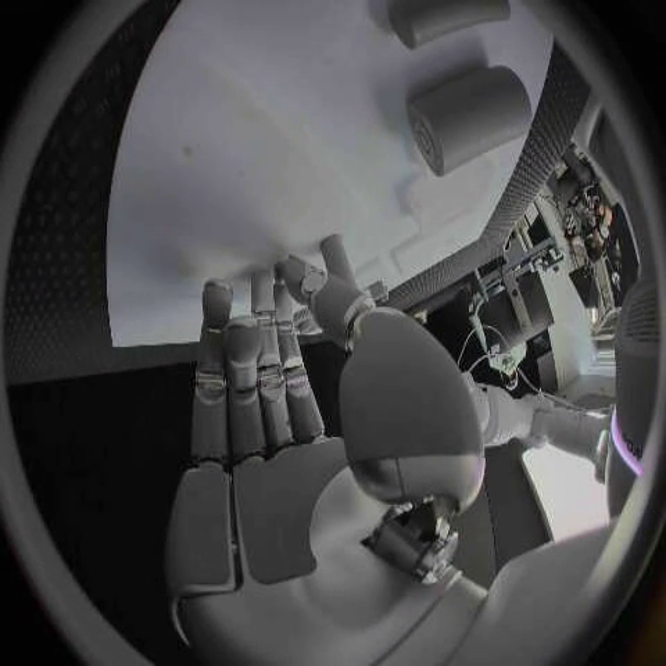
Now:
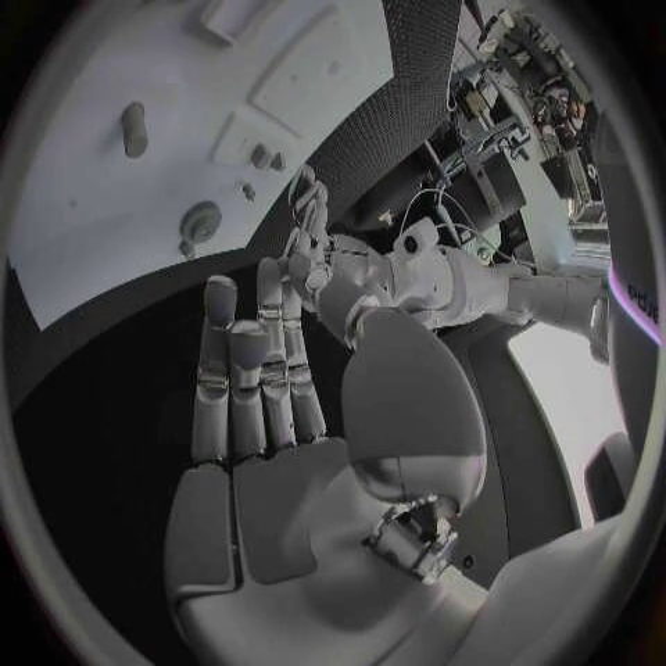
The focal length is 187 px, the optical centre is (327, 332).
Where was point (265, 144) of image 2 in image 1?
[381, 279]
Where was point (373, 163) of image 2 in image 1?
[435, 286]
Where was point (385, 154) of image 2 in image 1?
[445, 280]
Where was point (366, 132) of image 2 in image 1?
[442, 270]
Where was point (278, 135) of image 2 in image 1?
[392, 274]
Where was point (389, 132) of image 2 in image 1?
[455, 268]
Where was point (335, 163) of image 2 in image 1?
[410, 288]
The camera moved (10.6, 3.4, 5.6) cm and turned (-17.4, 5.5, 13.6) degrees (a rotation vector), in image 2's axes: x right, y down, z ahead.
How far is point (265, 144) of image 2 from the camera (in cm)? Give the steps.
Match in image 1: (381, 279)
Lens distortion: too large to triangulate
Depth ≈ 18.1 cm
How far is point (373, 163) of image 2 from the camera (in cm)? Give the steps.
Match in image 1: (435, 286)
Lens distortion: too large to triangulate
Depth ≈ 42.5 cm
